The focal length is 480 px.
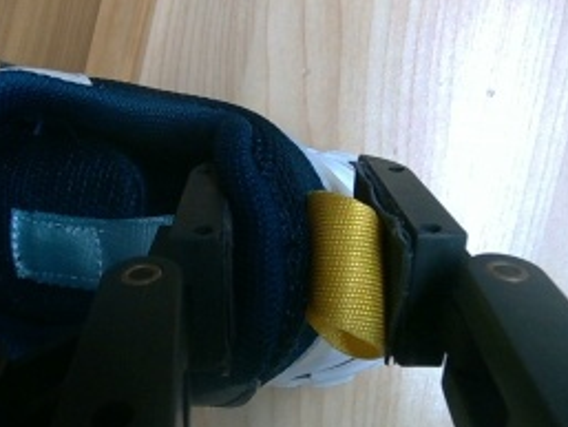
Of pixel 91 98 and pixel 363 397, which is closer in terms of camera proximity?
pixel 91 98

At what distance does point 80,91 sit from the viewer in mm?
112

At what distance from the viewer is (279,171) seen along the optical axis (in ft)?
0.334

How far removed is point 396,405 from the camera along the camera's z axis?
0.189 m

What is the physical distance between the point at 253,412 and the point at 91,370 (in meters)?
0.151

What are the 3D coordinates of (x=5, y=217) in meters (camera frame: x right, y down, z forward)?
(-0.069, 0.001, 0.116)

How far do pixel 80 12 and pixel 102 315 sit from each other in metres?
0.192

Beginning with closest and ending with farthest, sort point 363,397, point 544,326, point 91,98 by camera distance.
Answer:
point 544,326
point 91,98
point 363,397

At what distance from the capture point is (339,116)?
20.0cm

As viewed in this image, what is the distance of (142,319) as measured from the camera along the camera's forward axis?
0.214 feet

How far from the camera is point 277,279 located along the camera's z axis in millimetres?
93

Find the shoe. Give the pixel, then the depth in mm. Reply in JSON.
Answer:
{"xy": [51, 200], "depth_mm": 116}

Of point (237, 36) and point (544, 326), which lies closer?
point (544, 326)

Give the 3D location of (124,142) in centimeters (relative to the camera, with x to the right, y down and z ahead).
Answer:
(-4.1, -1.8, 12.2)

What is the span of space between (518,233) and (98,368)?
0.176m

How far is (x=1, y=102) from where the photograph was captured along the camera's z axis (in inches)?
4.46

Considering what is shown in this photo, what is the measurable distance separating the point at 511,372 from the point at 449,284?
0.98 inches

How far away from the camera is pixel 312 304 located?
0.314ft
